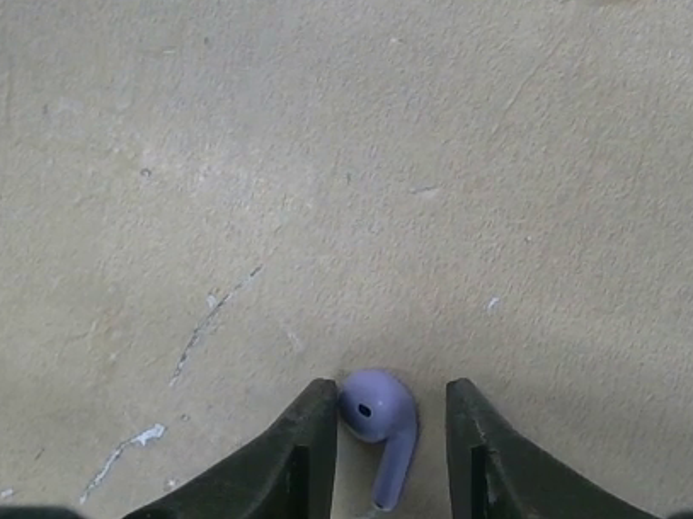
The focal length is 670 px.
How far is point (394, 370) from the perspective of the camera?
0.496 ft

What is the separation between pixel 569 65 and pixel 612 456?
3.42 inches

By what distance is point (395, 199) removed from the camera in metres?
0.149

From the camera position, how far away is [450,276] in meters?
0.148

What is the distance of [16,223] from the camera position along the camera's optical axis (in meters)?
0.163

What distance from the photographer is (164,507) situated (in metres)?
0.079

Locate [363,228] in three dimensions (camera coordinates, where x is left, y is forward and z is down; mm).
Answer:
(-4, 150, -7)

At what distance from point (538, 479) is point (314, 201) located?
0.085m

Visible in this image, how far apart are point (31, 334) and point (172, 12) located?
8.2 cm

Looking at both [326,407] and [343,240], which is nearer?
[326,407]

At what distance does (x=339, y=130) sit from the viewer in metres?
0.150

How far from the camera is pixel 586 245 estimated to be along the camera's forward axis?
14.3cm

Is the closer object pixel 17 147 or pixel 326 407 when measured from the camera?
pixel 326 407

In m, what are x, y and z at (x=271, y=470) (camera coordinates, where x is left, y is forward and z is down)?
(0.010, 0.092, 0.029)

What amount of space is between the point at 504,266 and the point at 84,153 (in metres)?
0.098

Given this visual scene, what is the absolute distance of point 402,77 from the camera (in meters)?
0.147

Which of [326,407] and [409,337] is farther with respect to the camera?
[409,337]

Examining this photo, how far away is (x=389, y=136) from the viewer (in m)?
0.148

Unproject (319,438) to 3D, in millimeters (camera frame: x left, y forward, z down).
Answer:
(5, 111, 30)

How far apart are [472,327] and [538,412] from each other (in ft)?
0.081

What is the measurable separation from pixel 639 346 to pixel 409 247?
0.182ft
